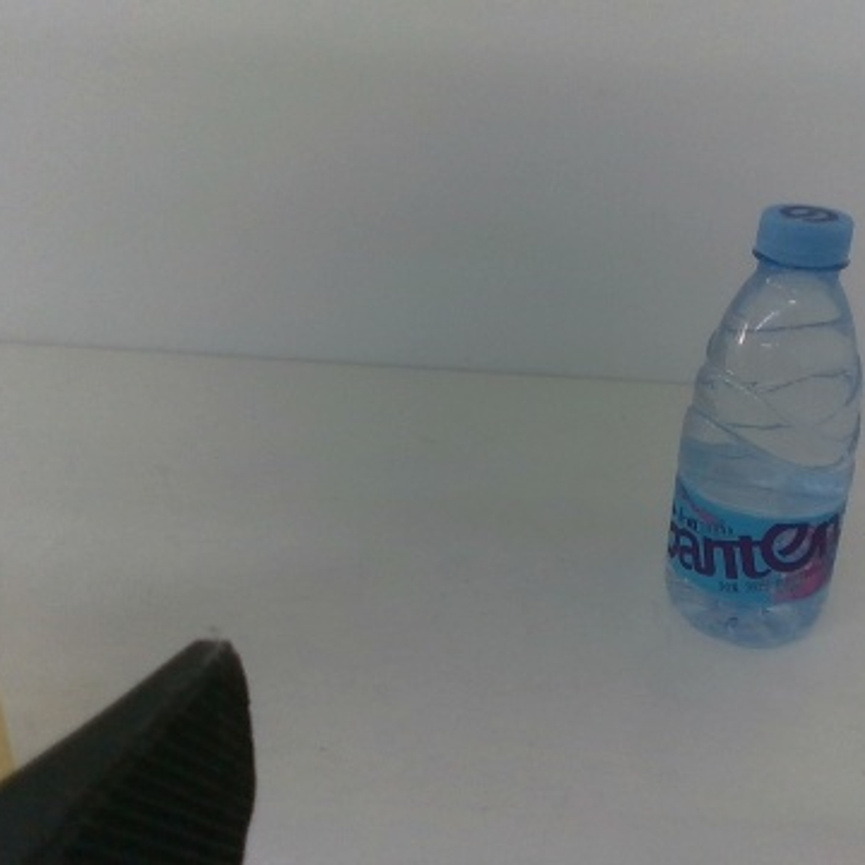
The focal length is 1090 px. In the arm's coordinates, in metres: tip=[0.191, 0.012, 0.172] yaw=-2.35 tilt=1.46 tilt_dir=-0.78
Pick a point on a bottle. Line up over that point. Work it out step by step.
Bottle: at (770, 431)
Spot straight below the gripper: below the picture
Error right in the picture ~ 0.082 m
Error up in the picture ~ 0.241 m
Picture right, in the arm's axes = (cos(yaw), sin(yaw)) = (cos(-2.35), sin(-2.35)) = (-0.703, -0.711)
Picture up, in the arm's axes = (-sin(yaw), cos(yaw)) = (0.711, -0.703)
Move = error right * picture right + error up * picture up = 0.082 * (-0.703, -0.711) + 0.241 * (0.711, -0.703) = (0.114, -0.228) m
Goal = tip + move = (0.191, 0.012) + (0.114, -0.228) = (0.305, -0.216) m
Distance to move = sqrt(0.114**2 + (-0.228)**2) = 0.255 m
Lined up before moving (within 0.02 m)? 0.255 >= 0.02, so no
